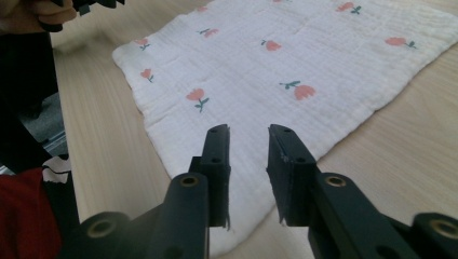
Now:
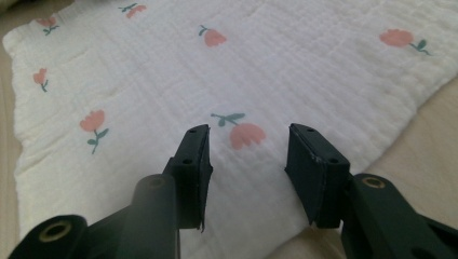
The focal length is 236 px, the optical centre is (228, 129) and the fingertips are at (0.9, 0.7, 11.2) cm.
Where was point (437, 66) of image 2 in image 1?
[422, 54]
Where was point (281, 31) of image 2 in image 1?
[319, 41]
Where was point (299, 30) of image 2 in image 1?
[331, 40]
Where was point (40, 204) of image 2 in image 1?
[169, 141]
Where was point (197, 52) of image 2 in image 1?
[261, 54]
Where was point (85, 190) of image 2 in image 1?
[198, 133]
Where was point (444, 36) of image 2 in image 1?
[425, 39]
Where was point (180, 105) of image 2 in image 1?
[257, 81]
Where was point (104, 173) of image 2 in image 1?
[210, 122]
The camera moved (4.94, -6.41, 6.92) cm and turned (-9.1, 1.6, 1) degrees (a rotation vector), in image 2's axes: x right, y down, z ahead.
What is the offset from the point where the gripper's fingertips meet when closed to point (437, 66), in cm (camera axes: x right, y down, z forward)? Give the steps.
In image 1: (422, 54)
Lens distortion: small
With the camera's turn undone = (422, 54) rotated by (9.1, -1.6, -1) degrees = (422, 9)
Parallax in y = 9 - 66 = -57 px
Pixels from centre = 9 - 129 = -120 px
Depth = (focal length * move down - pixels from centre * move ahead) / parallax = (236 * (-6.41) - (-120) * 6.92) / (-57) = (-1512.76 - (-830.4)) / (-57) = -682.36 / (-57) = 12.0 cm
Right of the camera: about 10.8 cm
Down from the camera: about -3.2 cm
Offset = (right, down, depth) - fingertips = (10.8, -3.2, 12.0) - (0.9, 0.7, 11.2) = (9.9, -3.9, 0.8) cm
Would the fingertips close on that exact spot? no
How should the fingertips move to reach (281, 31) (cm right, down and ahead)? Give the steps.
In image 1: (319, 41)
Lens distortion: small
With the camera's turn undone = (319, 41) rotated by (9.1, -1.6, -1) degrees = (316, -5)
Parallax in y = -5 - 31 = -36 px
Pixels from centre = -5 - 129 = -134 px
Depth = (focal length * move down - pixels from centre * move ahead) / parallax = (236 * (-6.41) - (-134) * 6.92) / (-36) = (-1512.76 - (-927.28)) / (-36) = -585.48 / (-36) = 16.3 cm
Right of the camera = (x - centre x) * depth / focal length = (281 - 228) * 16.3 / 236 = 3.7 cm
Down from the camera = (y - centre y) * depth / focal length = (31 - 129) * 16.3 / 236 = -6.8 cm
Offset = (right, down, depth) - fingertips = (3.7, -6.8, 16.3) - (0.9, 0.7, 11.2) = (2.8, -7.5, 5.1) cm
Would the fingertips close on that exact spot? no
